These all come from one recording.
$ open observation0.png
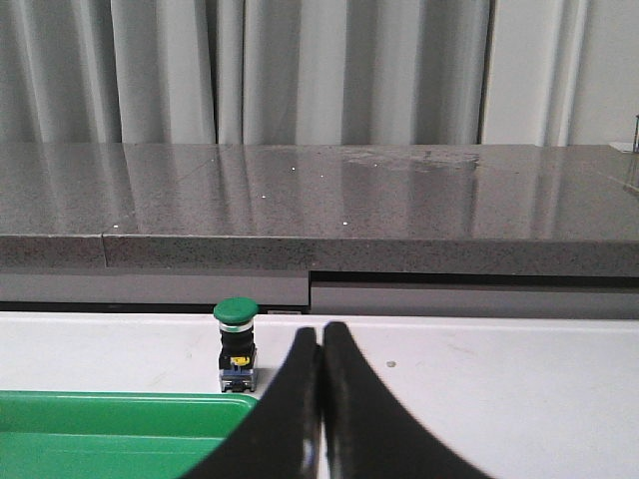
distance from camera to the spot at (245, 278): 56.9 centimetres
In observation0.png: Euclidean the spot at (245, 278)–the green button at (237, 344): 15.2 centimetres
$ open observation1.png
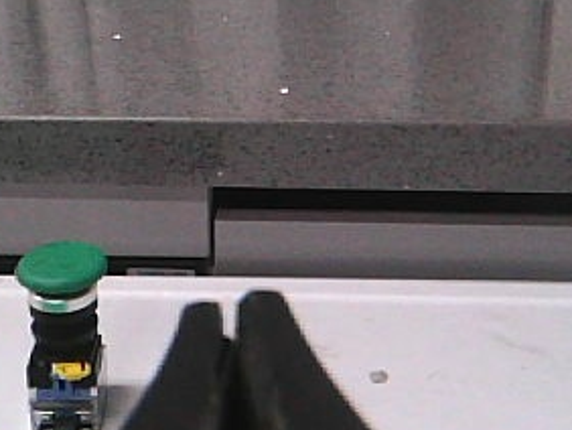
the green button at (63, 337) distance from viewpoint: 42.7 centimetres
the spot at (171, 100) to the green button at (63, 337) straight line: 17.9 centimetres
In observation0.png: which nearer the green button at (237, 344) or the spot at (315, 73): the green button at (237, 344)
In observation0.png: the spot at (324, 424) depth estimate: 9.3 centimetres
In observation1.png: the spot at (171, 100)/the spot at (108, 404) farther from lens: the spot at (171, 100)
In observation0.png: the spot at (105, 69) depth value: 109.7 centimetres
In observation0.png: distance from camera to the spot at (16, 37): 108.3 centimetres
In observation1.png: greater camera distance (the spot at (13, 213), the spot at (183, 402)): the spot at (13, 213)
